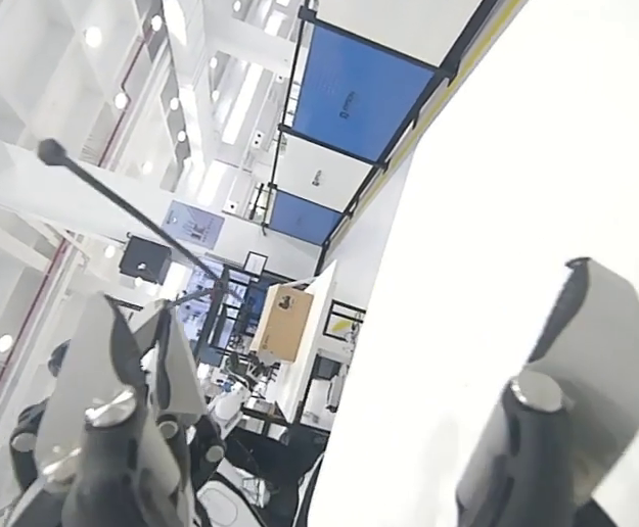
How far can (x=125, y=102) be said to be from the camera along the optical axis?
5575mm

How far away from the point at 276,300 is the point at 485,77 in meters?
1.41

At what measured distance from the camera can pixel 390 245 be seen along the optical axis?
25.67 inches

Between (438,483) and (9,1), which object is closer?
(438,483)

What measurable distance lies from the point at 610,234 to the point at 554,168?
9.0 centimetres

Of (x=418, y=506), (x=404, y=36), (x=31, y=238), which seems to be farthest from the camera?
(x=31, y=238)

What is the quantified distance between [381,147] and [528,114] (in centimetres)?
366.3

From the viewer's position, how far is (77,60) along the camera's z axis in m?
4.87

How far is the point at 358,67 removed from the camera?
10.638 ft

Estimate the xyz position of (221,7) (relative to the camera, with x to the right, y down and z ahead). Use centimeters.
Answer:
(-113.3, -310.4, 568.3)

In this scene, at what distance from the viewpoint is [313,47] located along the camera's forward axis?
3.21 meters

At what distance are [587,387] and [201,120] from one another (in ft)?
20.14

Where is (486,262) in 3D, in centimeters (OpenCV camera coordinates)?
(12.9, -0.1, 34.3)

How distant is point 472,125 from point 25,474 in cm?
48.0

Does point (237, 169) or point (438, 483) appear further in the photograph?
point (237, 169)

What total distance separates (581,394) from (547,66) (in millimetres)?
361

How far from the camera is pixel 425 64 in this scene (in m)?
3.03

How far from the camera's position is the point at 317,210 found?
484.1cm

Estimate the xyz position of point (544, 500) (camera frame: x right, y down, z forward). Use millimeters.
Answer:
(34, 35, 66)

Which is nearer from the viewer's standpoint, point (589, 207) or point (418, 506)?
point (589, 207)

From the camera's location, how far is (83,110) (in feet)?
16.64

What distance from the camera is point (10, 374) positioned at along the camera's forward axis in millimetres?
5153

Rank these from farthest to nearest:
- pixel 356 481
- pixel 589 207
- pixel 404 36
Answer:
pixel 404 36 > pixel 356 481 > pixel 589 207
